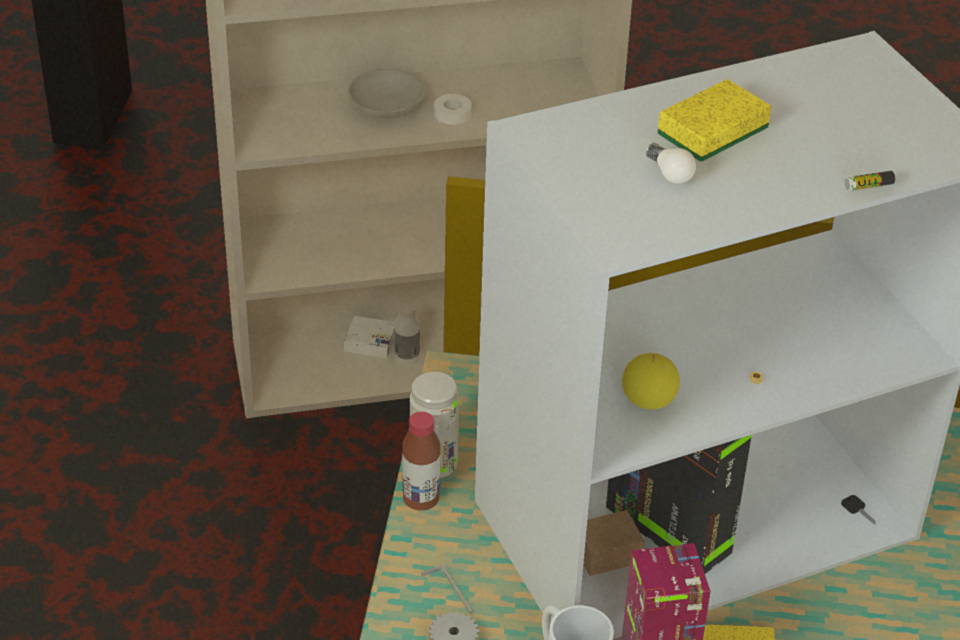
Where along the depth axis is the hex key at [451, 582], counting from the camera? I need it in m.

roughly 2.2 m

Relative to the camera, is the bottle at [421, 463] farther off than the surface at [190, 103]?

no

Which of the bulb at [673, 162] or the box at [610, 542] is the shorter distance from the camera?

the bulb

How far is the surface at [590, 203] from me, looking through this camera? I need it in m.

roughly 1.9 m

What's the camera's distance to the surface at [706, 317]? I need it in m.

roughly 2.2 m

